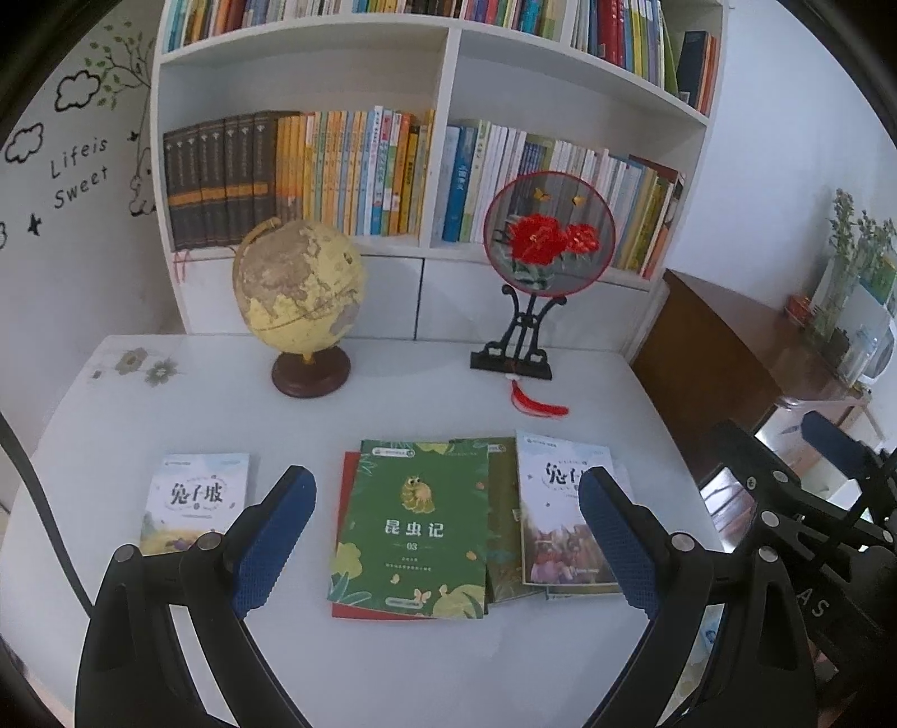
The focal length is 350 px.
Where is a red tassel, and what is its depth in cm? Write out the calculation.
Position in the image: (535, 405)
Endpoints: (510, 392), (560, 418)
Apparent size = sqrt((560 - 510)^2 + (418 - 392)^2) = 56 px
Actual size: about 9.8 cm
Depth = focal length * actual size / apparent size = 350 * 9.8 / 56 = 61.3 cm
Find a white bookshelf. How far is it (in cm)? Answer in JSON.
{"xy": [438, 140], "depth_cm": 42.5}
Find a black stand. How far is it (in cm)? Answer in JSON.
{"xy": [515, 362], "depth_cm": 63.2}
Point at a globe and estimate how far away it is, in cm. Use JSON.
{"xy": [299, 292], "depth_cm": 37.8}
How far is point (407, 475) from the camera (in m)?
0.414
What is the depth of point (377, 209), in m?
0.540
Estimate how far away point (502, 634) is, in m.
0.296
